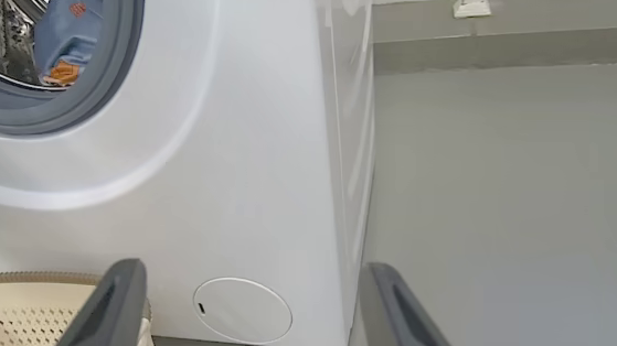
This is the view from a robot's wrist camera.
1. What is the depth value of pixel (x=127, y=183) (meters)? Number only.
0.477
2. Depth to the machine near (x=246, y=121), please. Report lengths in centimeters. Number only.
40.9
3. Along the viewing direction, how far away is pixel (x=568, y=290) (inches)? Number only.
24.4
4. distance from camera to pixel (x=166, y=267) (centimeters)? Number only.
51.9
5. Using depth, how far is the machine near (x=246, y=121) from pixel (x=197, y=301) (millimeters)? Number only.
223
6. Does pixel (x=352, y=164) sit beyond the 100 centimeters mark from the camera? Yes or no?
no
